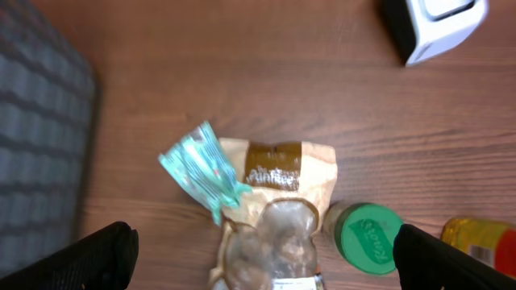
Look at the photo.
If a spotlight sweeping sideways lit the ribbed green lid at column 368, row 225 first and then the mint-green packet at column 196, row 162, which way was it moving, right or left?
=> left
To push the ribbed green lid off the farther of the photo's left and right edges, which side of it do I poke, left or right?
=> right
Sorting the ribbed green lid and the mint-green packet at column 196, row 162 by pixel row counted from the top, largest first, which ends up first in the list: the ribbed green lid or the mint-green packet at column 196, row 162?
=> the ribbed green lid
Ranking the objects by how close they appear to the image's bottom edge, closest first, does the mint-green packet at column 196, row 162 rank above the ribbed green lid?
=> no
